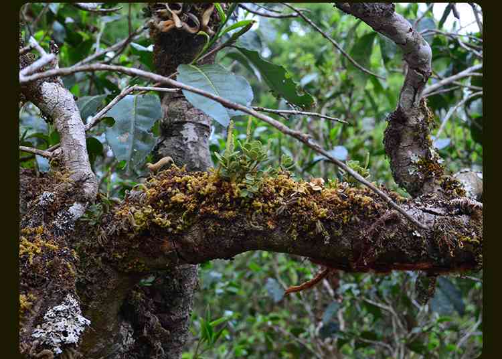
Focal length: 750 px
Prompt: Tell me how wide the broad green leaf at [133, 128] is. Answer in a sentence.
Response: A grasp on the broad green leaf at [133, 128] requires a jaw opening of about 61 mm.

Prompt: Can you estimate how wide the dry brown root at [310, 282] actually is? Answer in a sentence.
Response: The estimated width of the dry brown root at [310, 282] is 8 mm.

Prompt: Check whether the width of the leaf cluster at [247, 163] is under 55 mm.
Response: No

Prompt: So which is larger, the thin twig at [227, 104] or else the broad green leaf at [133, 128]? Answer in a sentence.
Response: When the thin twig at [227, 104] is compared to the broad green leaf at [133, 128], the one with the greater longest dimension is the thin twig.

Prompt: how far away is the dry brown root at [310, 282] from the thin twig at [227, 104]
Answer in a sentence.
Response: A string stretched from the thin twig at [227, 104] to the dry brown root at [310, 282] would measure 309 mm.

